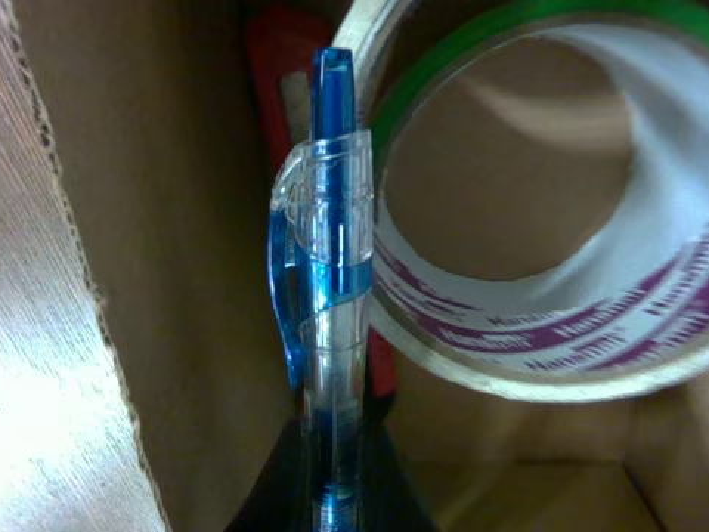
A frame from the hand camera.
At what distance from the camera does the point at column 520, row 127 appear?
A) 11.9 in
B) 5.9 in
B
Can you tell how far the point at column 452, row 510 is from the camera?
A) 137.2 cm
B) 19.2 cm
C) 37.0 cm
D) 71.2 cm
B
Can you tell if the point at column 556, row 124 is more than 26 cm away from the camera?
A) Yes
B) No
B
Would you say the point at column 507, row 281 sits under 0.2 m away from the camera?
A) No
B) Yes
B
